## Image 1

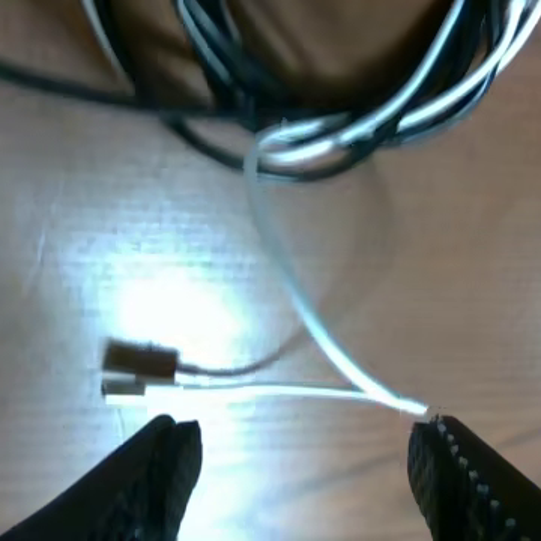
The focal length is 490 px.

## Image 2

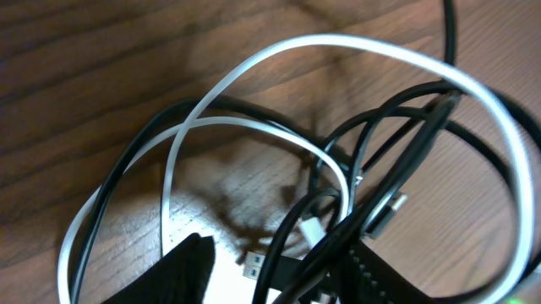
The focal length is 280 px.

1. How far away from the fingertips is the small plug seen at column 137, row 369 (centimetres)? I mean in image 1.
9.9
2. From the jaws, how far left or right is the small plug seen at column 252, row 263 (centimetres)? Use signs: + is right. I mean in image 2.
-0.9
